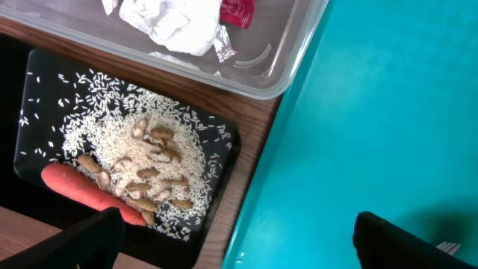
Teleop here — fingers closer to the shallow black rectangular tray at (27, 197) or the orange carrot at (63, 179)? The orange carrot.
